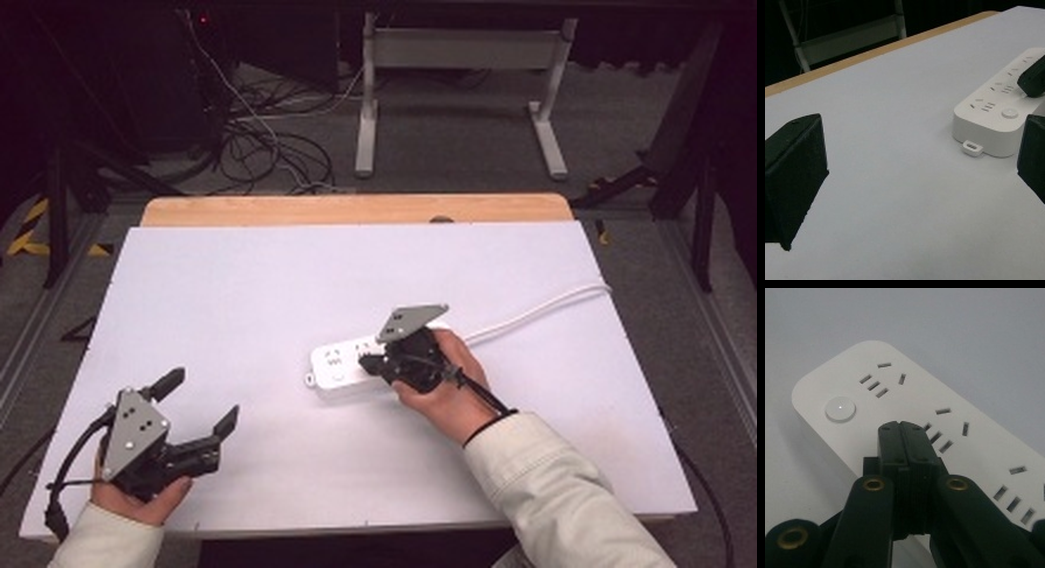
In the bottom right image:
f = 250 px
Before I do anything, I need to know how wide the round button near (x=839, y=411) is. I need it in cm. About 1.5 cm.
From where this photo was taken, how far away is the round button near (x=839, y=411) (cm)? 12.4 cm or so.
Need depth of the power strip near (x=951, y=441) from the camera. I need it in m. The depth is 0.117 m.
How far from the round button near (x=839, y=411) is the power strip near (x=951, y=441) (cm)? The distance is about 5.5 cm.
